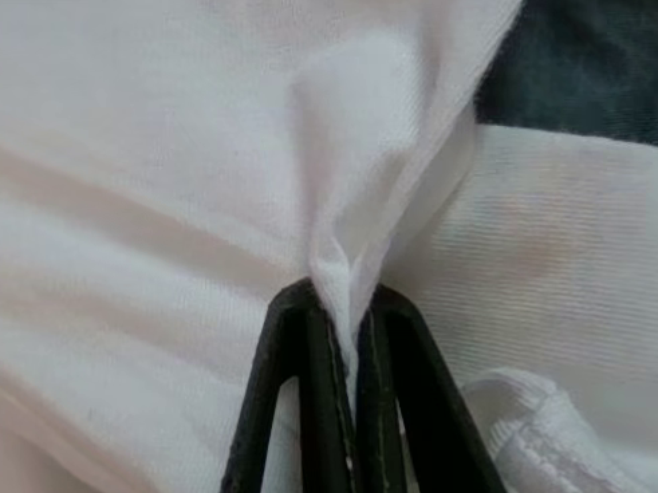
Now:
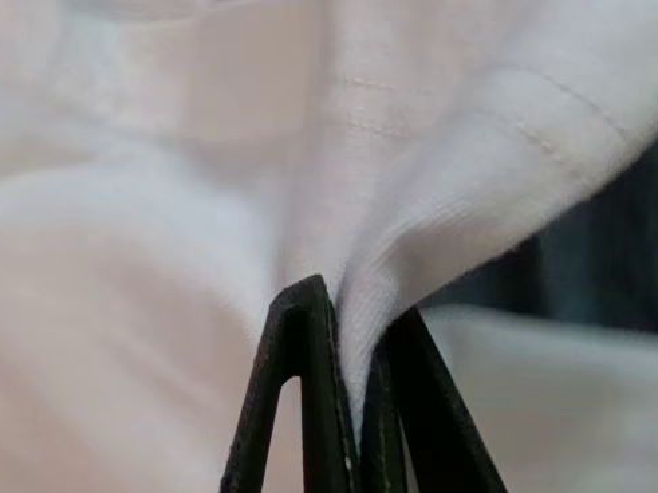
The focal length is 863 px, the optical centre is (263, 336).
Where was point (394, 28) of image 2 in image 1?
out of view
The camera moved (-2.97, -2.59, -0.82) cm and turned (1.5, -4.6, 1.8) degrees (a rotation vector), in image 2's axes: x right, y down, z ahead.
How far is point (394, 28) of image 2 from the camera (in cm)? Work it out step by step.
In image 1: out of view, so can't triangulate
Estimated depth ≈ 14.1 cm
